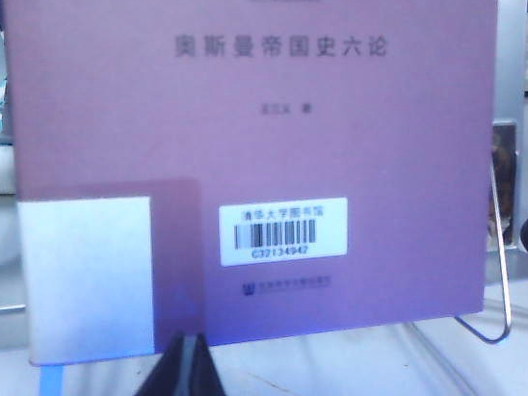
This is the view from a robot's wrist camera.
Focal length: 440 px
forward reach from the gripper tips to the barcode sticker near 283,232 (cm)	4
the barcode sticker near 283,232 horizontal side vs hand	right
